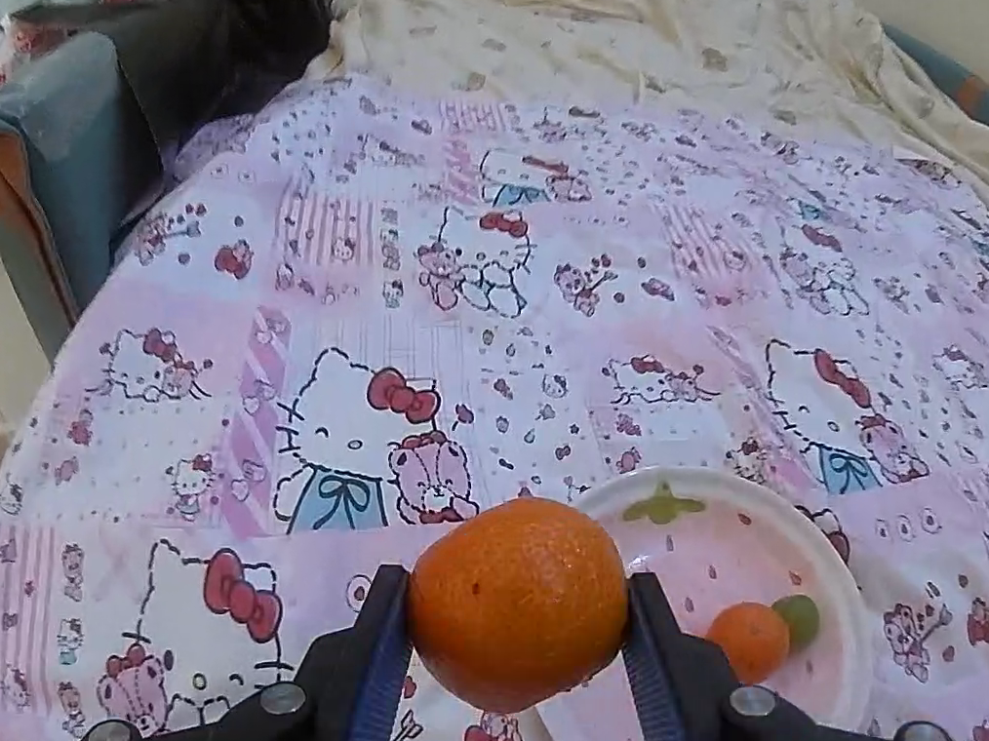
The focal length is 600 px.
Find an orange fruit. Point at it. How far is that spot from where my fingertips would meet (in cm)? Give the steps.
Where the fingertips would meet: at (513, 590), depth ≈ 13.1 cm
Orange fruit: at (519, 606), depth ≈ 9.5 cm
Forward = object depth − fingertip depth = 9.5 − 13.1 = -3.6 cm
Right of the fingertips ≈ 0.1 cm
Down from the fingertips ≈ -0.6 cm
Straight-line distance = √(forward² + right² + down²) = √((-3.6)² + 0.1² + (-0.6)²) = 3.7 cm
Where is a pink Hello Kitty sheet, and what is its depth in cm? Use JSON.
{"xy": [389, 316], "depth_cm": 39.6}
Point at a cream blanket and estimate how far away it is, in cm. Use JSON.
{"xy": [665, 25], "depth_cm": 99.9}
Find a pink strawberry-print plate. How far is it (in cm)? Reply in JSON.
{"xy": [719, 540], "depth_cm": 33.4}
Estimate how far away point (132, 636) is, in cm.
23.4
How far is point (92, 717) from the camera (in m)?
0.21
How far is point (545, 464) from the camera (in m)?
0.34
